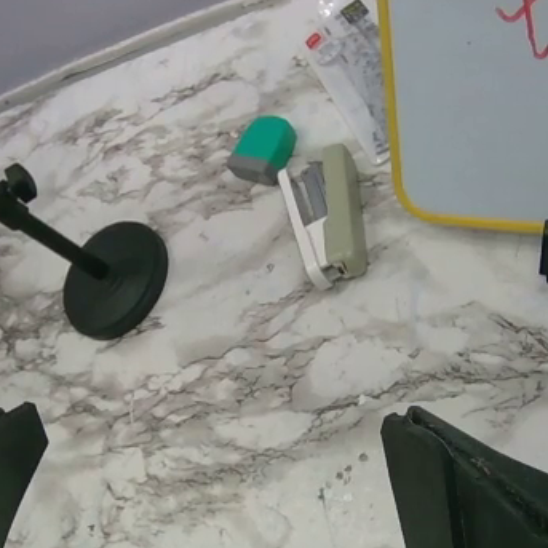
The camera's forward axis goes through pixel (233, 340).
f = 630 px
Query: Give three numbers, x, y, z, in mm: the position of the stapler relative to the camera, with axes x right, y down, z forward.
Result: [63, -101, 447]
Query: Compute the offset of the green eraser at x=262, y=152 from the fingertips (where they meet when closed) in the camera frame, x right, y down, z forward, in mm.
Result: [29, -169, 350]
